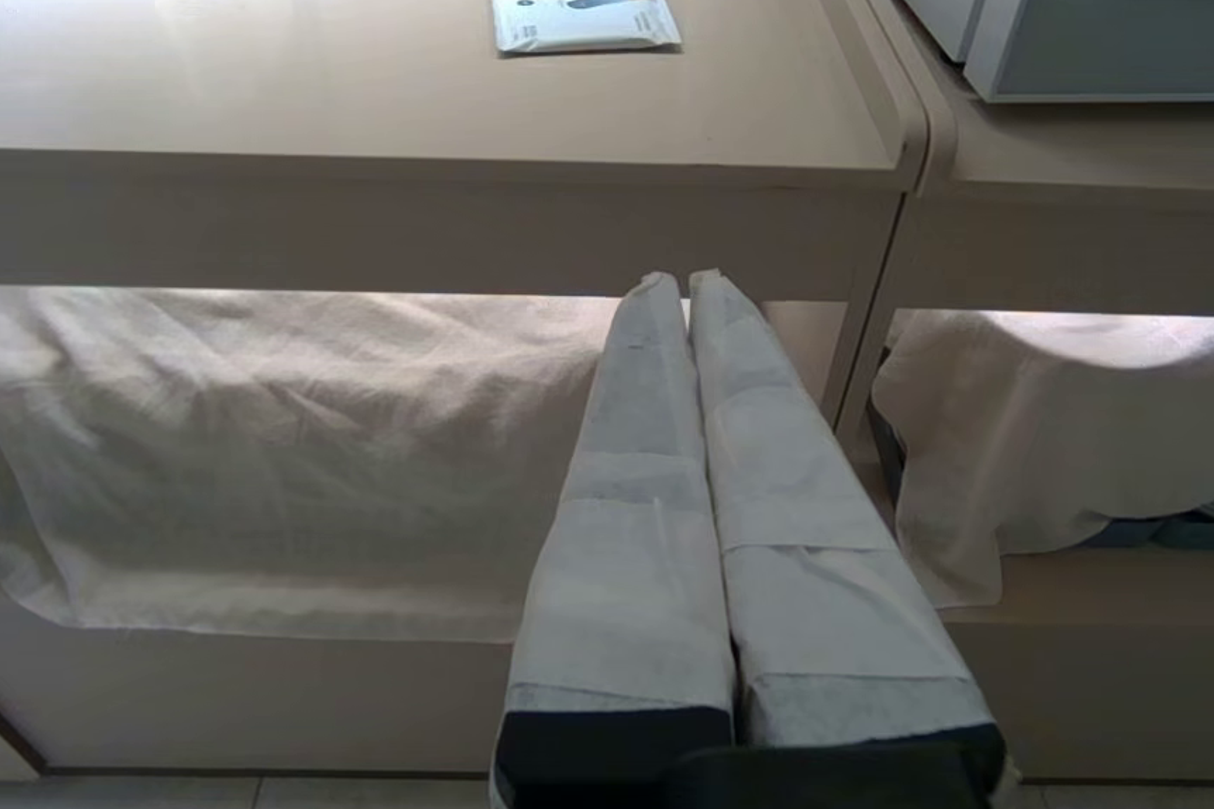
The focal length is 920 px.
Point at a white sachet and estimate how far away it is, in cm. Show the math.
Pixel: (558, 19)
Edge pixels: (494, 24), (671, 15)
Size in pixels = sqrt((671 - 494)^2 + (24 - 15)^2) = 177 px
Actual size ≈ 12.5 cm
Distance from the camera = focal length * actual size / size in pixels = 920 * 12.5 / 177 = 65.0 cm
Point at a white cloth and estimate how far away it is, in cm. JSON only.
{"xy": [271, 460], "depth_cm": 85.2}
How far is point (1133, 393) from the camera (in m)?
0.81
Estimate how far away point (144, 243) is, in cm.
55.4
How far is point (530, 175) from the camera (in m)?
0.52
